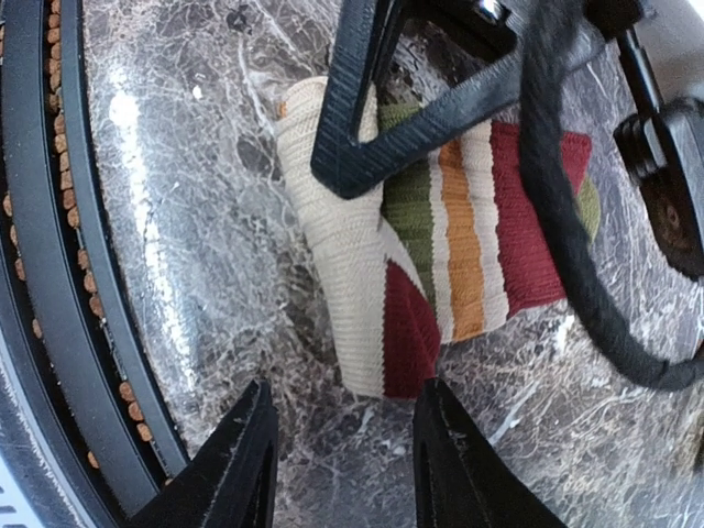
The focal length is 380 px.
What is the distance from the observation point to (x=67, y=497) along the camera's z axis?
108 millimetres

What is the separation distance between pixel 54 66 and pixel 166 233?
0.294ft

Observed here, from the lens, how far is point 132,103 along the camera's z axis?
0.368ft

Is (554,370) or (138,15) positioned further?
(554,370)

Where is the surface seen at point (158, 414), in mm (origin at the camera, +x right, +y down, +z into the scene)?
(-66, 54, 120)

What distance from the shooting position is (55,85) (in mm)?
106

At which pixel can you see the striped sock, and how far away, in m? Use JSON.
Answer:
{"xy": [440, 275], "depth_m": 0.125}

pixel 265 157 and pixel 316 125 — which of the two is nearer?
pixel 316 125

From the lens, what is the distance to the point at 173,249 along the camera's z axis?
0.389 ft

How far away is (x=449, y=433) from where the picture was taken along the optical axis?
5.6cm

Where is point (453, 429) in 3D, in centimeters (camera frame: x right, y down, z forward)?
(1.9, 2.8, 5.7)

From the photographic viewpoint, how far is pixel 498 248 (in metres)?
0.132

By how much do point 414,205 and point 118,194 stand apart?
3.97 inches

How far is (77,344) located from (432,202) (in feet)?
0.443

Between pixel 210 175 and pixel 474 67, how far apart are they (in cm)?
11.6

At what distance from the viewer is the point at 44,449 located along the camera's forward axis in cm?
10.6

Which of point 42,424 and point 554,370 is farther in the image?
point 554,370

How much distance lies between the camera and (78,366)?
112 mm
